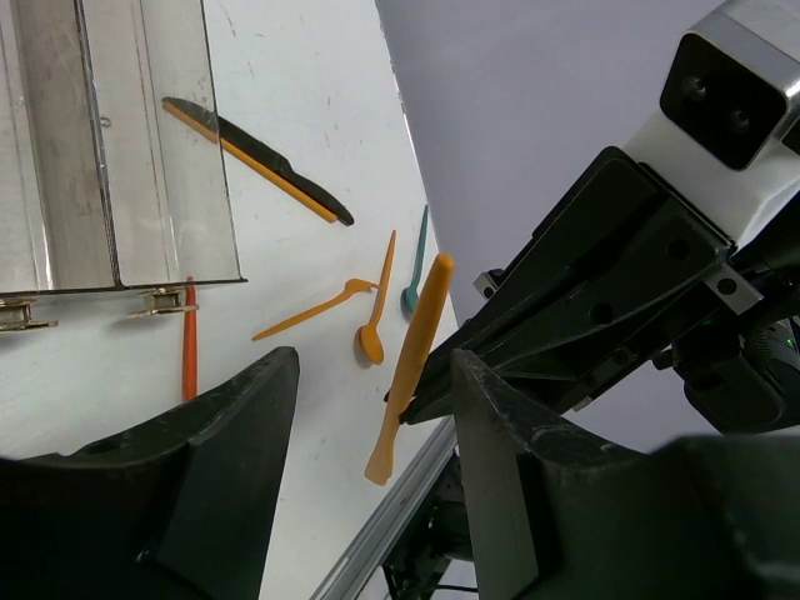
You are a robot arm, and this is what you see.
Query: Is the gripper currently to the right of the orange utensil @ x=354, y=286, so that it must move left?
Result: Yes
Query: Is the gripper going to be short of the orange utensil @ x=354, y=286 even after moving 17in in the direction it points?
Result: No
